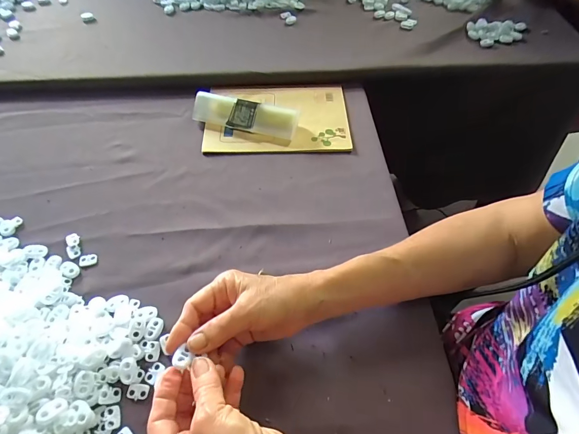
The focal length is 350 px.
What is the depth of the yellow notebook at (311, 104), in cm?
52.3
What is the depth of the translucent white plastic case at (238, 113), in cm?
51.0
